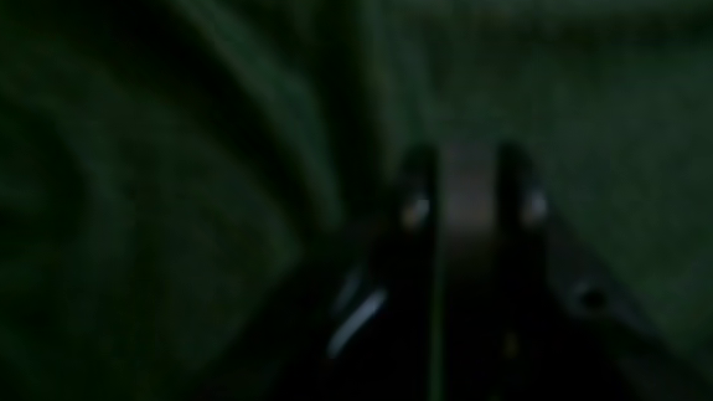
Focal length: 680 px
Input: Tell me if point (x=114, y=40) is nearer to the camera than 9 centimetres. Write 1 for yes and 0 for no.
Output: 0
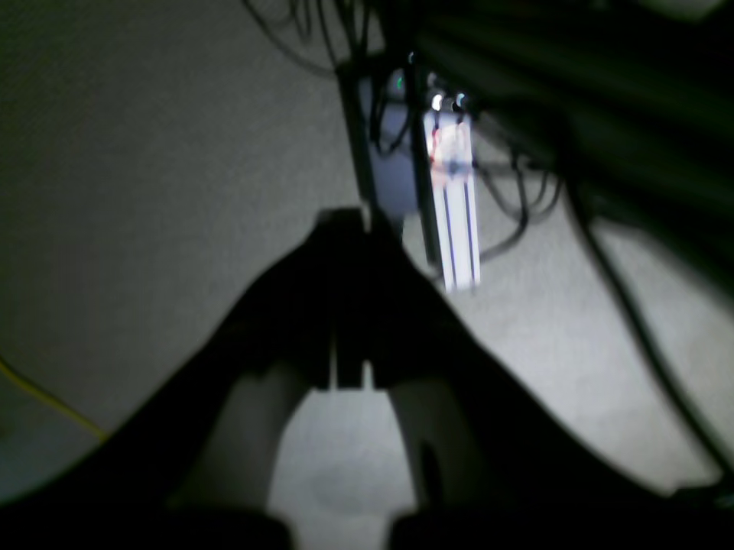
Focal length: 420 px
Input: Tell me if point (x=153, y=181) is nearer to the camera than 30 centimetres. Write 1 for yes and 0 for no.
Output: 0
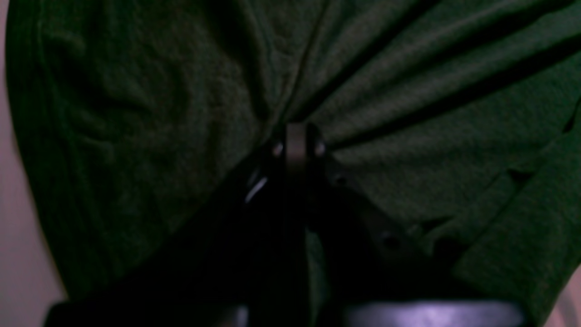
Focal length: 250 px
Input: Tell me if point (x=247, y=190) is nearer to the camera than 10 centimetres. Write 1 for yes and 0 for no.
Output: 1
